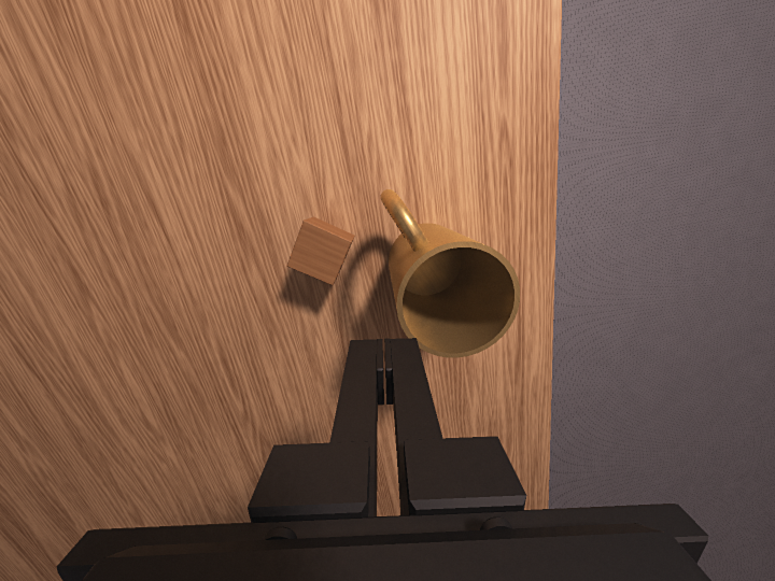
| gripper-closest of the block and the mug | The block |
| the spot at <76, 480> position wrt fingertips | Left by 0.339 m, down by 0.234 m, forward by 0.134 m |
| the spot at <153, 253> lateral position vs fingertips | Left by 0.194 m |
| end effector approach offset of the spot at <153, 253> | 0.136 m |
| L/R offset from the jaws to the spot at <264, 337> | Left by 0.112 m |
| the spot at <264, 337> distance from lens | 0.270 m |
